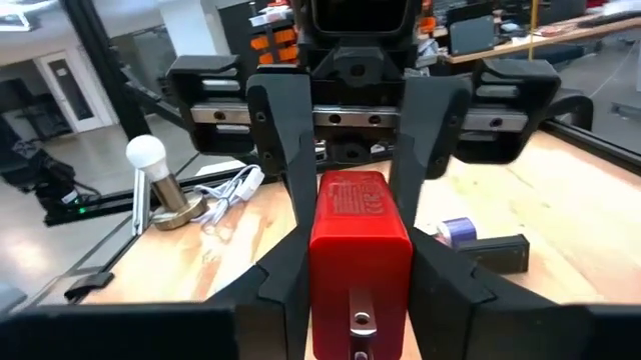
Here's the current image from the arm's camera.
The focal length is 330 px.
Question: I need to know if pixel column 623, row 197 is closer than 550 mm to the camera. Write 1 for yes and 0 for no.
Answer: 1

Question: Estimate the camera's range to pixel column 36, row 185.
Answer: 633 mm

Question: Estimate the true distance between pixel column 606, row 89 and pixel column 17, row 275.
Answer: 5137 mm

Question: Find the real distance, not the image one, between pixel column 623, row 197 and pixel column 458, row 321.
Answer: 440 mm

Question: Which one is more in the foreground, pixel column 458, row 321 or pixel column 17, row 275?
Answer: pixel column 458, row 321

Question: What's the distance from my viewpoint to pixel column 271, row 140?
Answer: 162 mm

